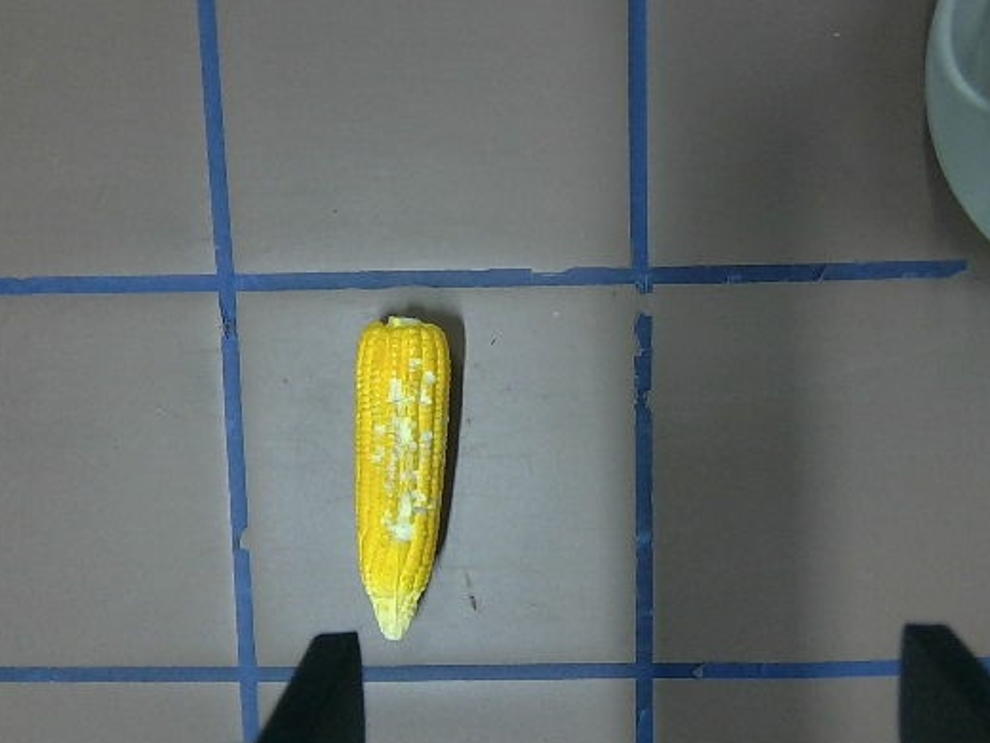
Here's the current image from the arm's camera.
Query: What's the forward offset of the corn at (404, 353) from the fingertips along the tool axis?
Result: Roughly 0.315 m
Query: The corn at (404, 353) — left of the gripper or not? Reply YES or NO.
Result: YES
